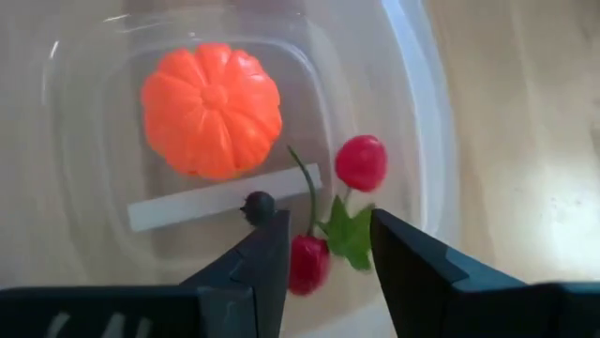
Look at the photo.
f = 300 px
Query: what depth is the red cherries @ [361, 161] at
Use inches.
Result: 6.0 in
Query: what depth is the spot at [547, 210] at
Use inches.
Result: 7.5 in
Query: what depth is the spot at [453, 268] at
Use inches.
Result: 2.5 in
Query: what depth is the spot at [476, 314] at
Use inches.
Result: 2.0 in
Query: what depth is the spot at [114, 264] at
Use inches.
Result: 5.2 in
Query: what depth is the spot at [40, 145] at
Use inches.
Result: 5.1 in
